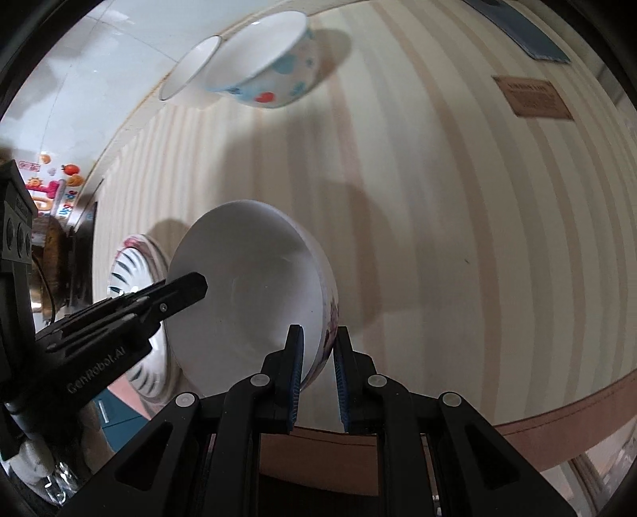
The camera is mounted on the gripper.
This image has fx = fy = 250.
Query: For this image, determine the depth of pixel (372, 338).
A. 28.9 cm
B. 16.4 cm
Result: B
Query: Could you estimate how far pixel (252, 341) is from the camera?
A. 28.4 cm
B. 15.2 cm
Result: B
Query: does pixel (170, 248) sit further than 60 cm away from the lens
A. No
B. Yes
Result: A
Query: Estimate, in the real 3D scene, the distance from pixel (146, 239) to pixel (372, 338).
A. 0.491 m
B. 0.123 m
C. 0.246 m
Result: C
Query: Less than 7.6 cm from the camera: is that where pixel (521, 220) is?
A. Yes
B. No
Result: B
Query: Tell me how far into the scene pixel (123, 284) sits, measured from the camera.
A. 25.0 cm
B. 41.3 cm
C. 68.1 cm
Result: A
